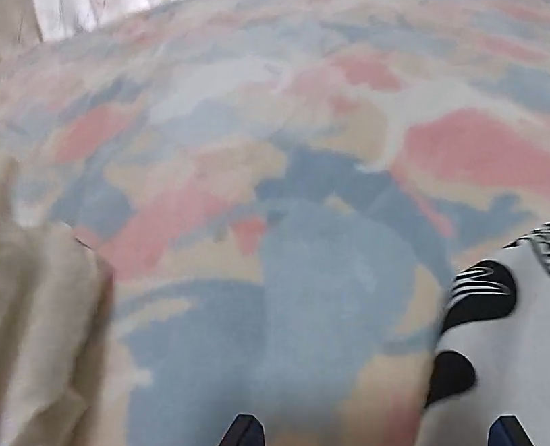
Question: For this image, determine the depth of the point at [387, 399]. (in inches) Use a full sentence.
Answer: From where the picture was taken, the point at [387, 399] is about 6.1 in away.

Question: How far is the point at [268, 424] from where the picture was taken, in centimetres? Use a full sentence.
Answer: From where the picture was taken, the point at [268, 424] is about 15.9 cm away.

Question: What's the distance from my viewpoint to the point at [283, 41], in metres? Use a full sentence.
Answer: In this image, the depth of the point at [283, 41] is roughly 0.424 m.

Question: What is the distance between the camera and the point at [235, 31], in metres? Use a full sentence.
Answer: The z-distance from the camera to the point at [235, 31] is 0.480 m.

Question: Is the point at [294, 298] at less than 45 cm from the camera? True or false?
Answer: true

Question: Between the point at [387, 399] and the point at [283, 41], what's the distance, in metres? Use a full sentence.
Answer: The point at [387, 399] and the point at [283, 41] sit about 0.385 m from each other.

